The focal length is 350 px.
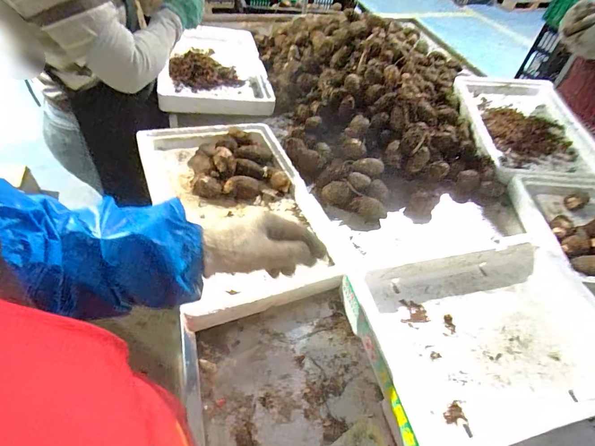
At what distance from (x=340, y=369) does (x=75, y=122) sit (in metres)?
0.801

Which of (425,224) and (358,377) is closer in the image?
(358,377)

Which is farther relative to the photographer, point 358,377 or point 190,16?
point 190,16

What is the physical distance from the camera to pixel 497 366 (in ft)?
1.701

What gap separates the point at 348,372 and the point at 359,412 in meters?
0.055

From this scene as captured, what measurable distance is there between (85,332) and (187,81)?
0.906m

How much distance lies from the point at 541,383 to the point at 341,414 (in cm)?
29.8

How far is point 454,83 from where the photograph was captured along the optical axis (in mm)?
1058

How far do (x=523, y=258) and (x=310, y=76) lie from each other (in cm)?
73.2

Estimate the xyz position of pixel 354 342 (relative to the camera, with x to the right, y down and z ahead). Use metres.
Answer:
(0.090, 0.189, 0.548)

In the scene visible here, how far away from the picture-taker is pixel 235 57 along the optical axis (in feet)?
3.660

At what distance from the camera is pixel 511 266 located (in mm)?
638

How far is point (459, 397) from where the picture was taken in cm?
48.7

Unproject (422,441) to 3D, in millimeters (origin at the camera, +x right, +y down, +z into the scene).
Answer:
(163, 284, 451)

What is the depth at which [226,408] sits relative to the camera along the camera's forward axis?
0.470m

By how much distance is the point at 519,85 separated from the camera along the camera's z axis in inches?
40.58

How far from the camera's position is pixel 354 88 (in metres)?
0.855

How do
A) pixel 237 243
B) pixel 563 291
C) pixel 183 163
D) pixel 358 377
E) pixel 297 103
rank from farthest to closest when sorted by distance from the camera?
pixel 297 103
pixel 183 163
pixel 563 291
pixel 358 377
pixel 237 243

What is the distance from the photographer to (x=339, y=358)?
1.739 ft

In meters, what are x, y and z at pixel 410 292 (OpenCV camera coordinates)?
(0.194, 0.119, 0.595)

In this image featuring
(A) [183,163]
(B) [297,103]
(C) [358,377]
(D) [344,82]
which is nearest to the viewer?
(C) [358,377]

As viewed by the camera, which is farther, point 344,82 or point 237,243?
point 344,82

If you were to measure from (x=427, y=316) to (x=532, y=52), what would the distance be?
2510mm
